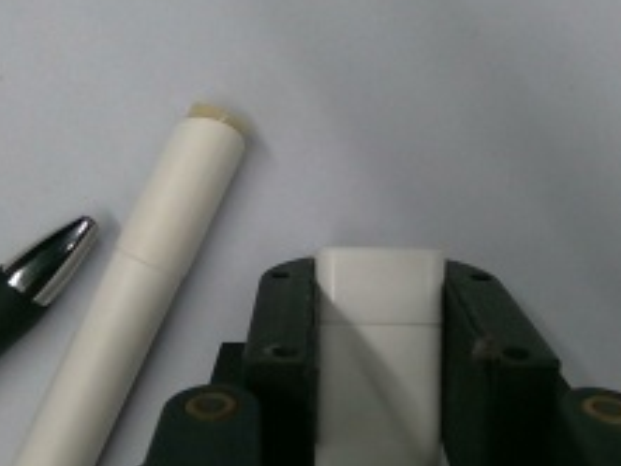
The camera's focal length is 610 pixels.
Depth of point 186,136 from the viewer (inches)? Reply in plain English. About 4.1 inches from the camera.
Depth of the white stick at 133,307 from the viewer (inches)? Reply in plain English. About 4.0 inches from the camera.
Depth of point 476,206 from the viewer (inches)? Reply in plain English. About 4.5 inches from the camera.
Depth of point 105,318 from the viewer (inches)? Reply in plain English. About 4.0 inches from the camera.
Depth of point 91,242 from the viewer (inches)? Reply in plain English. About 4.3 inches from the camera.
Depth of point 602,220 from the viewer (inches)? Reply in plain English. About 4.4 inches from the camera.
